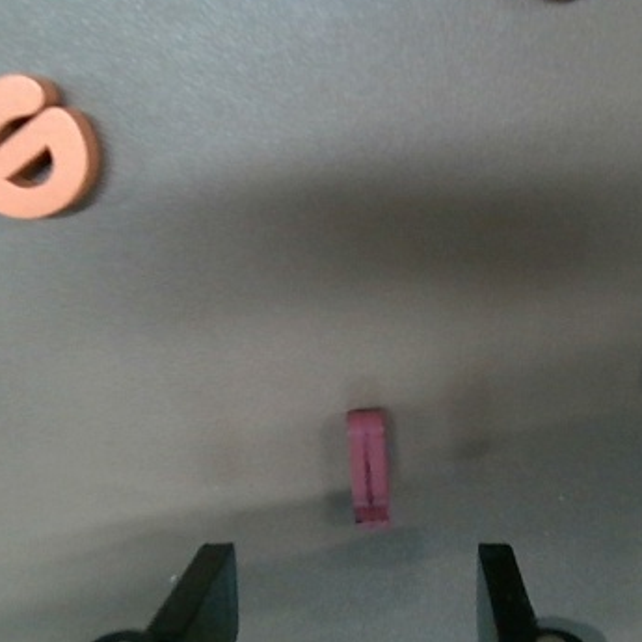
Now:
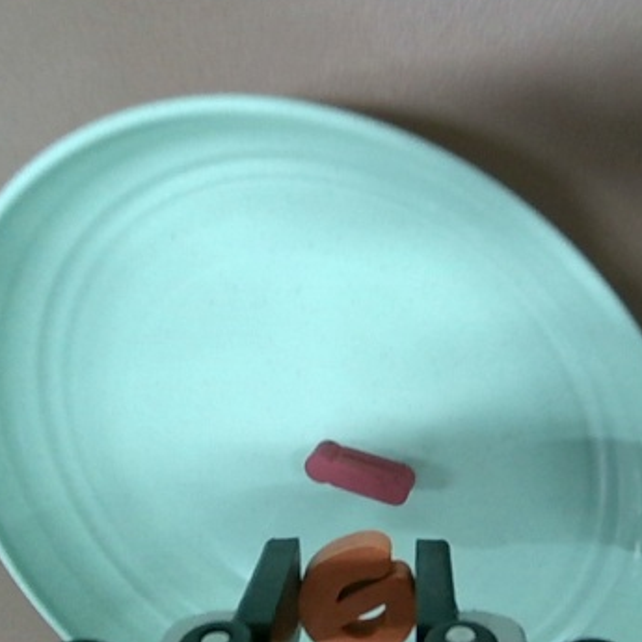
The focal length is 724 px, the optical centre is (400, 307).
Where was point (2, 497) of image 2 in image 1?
out of view
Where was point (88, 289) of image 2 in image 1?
out of view
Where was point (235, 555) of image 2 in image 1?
out of view
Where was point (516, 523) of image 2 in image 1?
out of view
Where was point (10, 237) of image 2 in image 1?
out of view
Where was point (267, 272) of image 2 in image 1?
out of view
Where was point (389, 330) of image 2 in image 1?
out of view
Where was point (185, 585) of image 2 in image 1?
out of view
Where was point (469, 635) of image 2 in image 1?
on the gripper
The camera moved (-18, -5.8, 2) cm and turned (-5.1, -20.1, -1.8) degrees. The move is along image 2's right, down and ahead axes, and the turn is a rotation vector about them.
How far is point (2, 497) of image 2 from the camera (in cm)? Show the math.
Match in image 1: out of view, so can't triangulate
Depth ≈ 21.0 cm
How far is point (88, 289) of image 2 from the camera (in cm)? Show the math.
Match in image 1: out of view, so can't triangulate
Depth ≈ 19.3 cm
